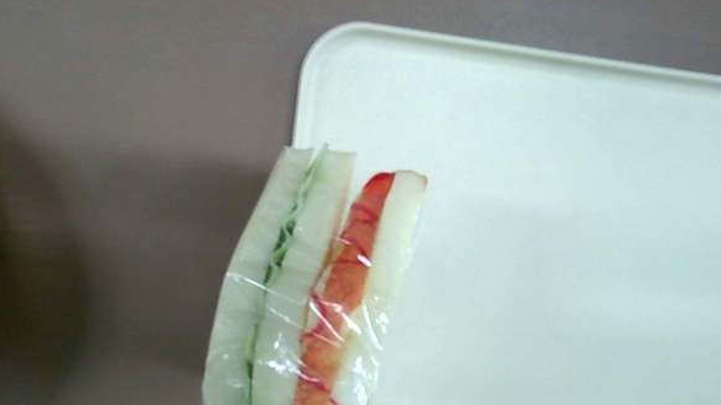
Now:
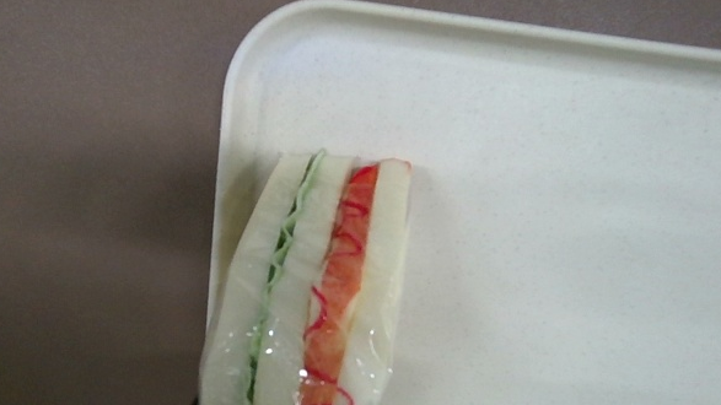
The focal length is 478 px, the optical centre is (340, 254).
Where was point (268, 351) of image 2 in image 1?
moved
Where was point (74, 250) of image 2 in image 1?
[196, 178]
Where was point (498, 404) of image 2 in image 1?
[463, 275]
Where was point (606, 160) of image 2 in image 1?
[528, 120]
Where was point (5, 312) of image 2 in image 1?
[147, 220]
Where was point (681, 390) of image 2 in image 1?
[574, 264]
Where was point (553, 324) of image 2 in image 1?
[497, 223]
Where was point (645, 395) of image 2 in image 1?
[553, 268]
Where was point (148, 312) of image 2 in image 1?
[242, 218]
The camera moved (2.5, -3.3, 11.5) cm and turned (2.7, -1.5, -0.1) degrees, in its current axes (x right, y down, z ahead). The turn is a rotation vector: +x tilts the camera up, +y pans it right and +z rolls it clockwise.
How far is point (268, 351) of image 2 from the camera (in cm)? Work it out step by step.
Same point in image 1: it moved, so can't triangulate
Estimated depth ≈ 12.0 cm
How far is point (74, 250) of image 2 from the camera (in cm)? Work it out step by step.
Same point in image 1: (196, 178)
Lens distortion: small
Corrected for the turn = (196, 178) rotated by (-2.7, 1.5, 0.1) degrees = (211, 201)
Parallax in x = 211 - 74 = 137 px
Pixels from centre = 211 - 340 = -129 px
Depth = (focal length × move right - pixels from centre × move ahead) / parallax = (478 × 2.5 - (-129) × 11.5) / 137 = (1195 - (-1483.5)) / 137 = 2678.5 / 137 = 19.6 cm
